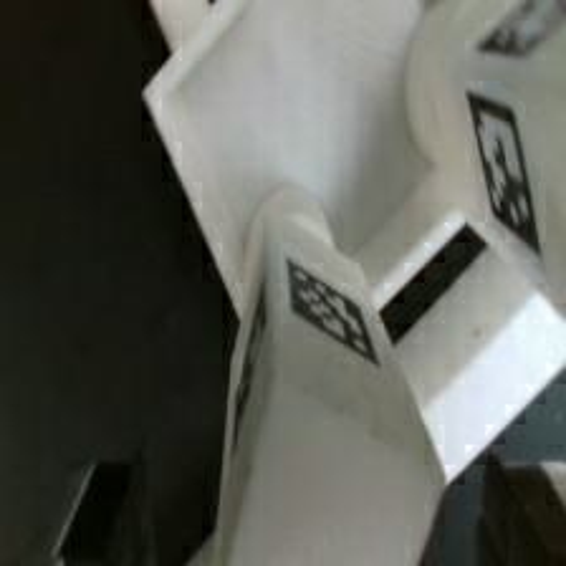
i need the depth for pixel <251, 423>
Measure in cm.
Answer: 7.3 cm
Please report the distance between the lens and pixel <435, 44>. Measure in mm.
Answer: 125 mm
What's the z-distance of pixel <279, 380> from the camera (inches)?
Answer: 2.5 in
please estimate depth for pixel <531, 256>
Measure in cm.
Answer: 9.3 cm
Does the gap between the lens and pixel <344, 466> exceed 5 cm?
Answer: yes
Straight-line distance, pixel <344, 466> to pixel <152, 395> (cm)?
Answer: 11.5 cm
